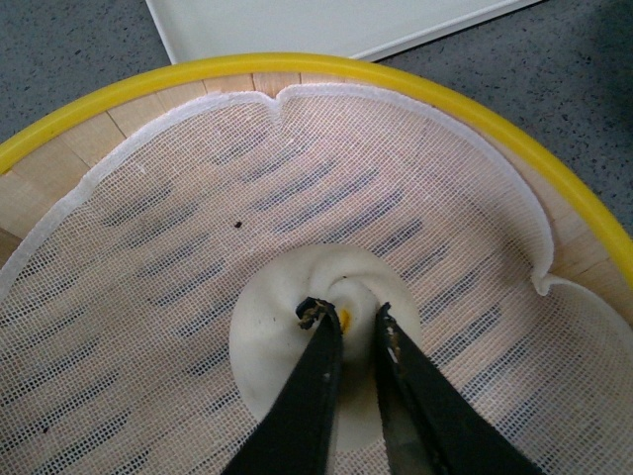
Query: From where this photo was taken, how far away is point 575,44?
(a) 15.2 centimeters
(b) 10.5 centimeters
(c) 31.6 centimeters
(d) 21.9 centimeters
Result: d
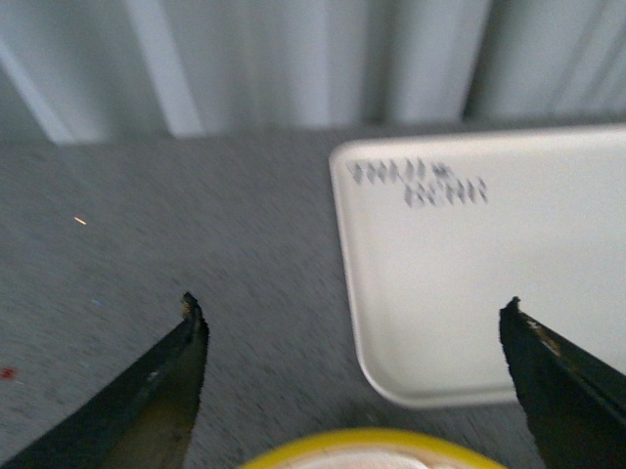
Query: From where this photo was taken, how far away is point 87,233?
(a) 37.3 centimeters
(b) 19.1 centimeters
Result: a
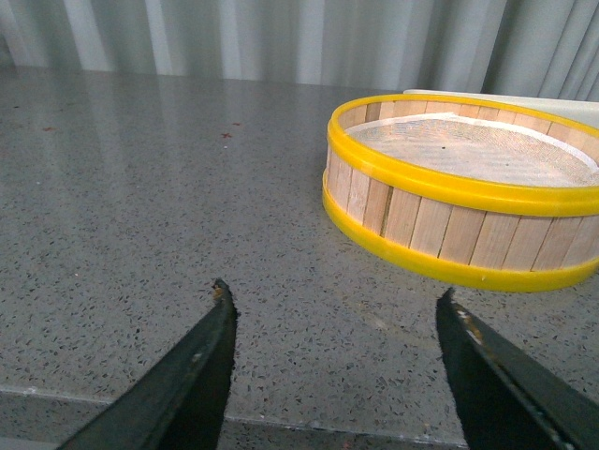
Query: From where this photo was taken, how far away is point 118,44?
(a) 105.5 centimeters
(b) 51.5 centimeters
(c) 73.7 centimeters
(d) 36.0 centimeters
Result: c
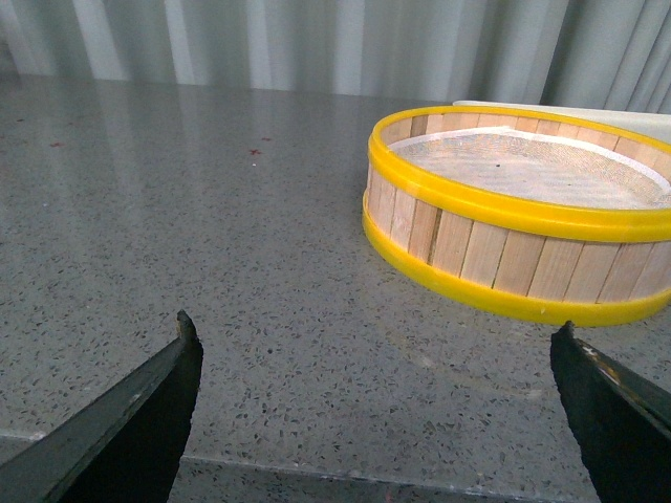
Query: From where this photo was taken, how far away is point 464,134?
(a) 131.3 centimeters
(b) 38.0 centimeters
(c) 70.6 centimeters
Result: b
